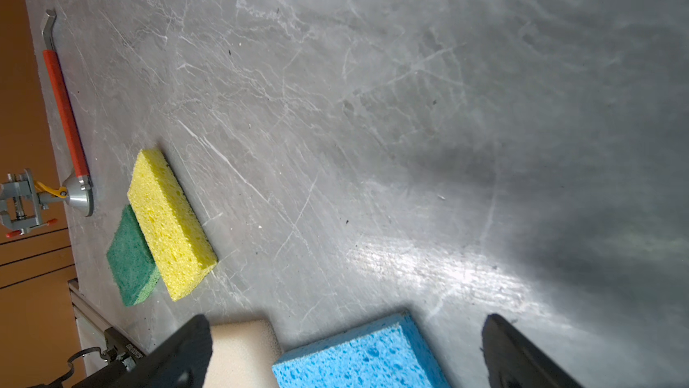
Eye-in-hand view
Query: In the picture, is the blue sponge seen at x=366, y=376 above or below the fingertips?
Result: below
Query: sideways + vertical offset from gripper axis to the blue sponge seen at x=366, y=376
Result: right by 0.011 metres, then down by 0.077 metres
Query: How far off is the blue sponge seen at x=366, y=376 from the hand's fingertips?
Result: 0.083 metres
